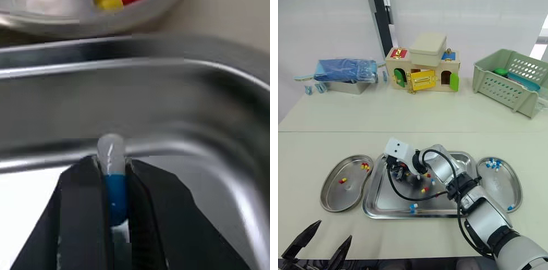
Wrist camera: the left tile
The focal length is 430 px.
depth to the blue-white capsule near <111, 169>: 3.9 inches
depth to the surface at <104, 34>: 5.2 inches
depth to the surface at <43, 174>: 5.0 inches
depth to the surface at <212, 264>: 2.7 inches
